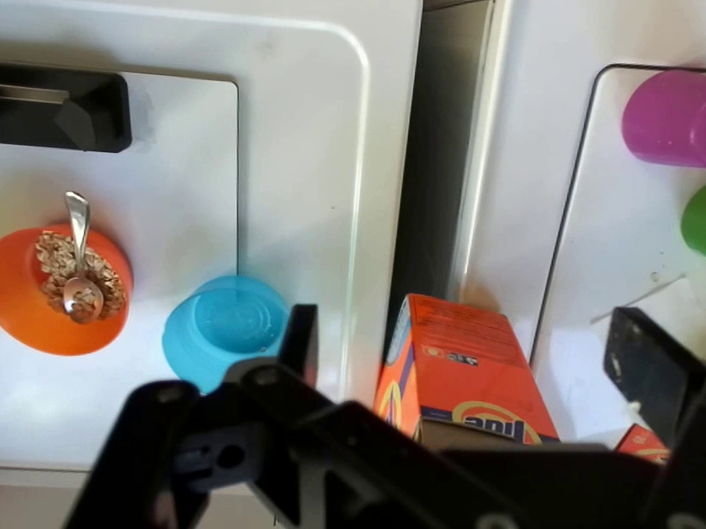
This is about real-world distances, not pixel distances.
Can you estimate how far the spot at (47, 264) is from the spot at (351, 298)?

roughly 27.6 centimetres

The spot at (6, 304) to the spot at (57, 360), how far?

roughly 9.4 centimetres

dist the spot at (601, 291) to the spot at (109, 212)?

roughly 46.0 centimetres

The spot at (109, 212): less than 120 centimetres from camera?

yes

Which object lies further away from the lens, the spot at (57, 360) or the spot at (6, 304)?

the spot at (57, 360)

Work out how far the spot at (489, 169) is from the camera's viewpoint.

roughly 47.2 centimetres

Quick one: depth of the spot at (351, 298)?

roughly 51.6 centimetres

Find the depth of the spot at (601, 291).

roughly 51.7 centimetres

